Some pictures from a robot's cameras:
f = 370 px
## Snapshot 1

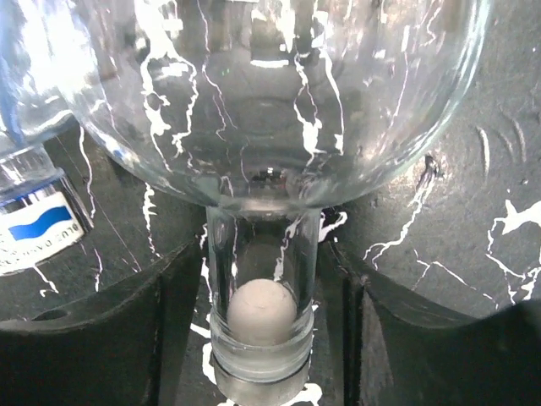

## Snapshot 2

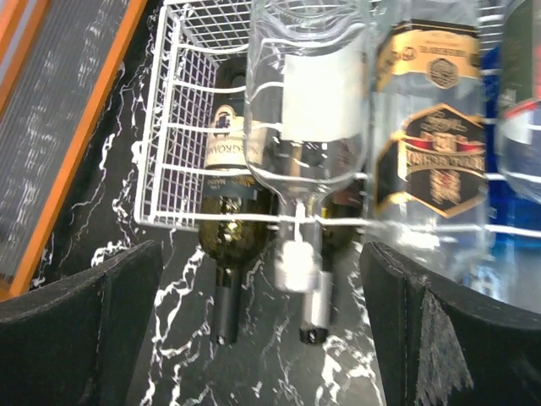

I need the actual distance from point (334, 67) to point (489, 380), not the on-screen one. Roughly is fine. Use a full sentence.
Taking depth into account, point (334, 67) and point (489, 380) are 232 mm apart.
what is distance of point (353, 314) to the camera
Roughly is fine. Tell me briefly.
Point (353, 314) is at a depth of 386 mm.
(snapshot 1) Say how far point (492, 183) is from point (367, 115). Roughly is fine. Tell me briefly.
Point (492, 183) and point (367, 115) sit about 84 mm from each other.
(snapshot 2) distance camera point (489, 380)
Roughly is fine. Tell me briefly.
The camera sees point (489, 380) at a depth of 61 mm.
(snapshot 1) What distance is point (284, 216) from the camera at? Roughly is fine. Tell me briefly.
Measured from the camera, point (284, 216) is 112 mm away.
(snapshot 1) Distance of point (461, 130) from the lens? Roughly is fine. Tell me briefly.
Point (461, 130) appears at a camera distance of 133 mm.
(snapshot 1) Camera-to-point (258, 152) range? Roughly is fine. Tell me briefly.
By my estimate, point (258, 152) is 88 mm from the camera.
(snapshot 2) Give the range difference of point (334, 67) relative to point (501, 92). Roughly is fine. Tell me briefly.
Relative to point (501, 92), point (334, 67) is further back by 35 mm.
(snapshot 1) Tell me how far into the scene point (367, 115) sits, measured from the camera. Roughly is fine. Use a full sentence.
Seen from the camera, point (367, 115) lies at a depth of 85 mm.
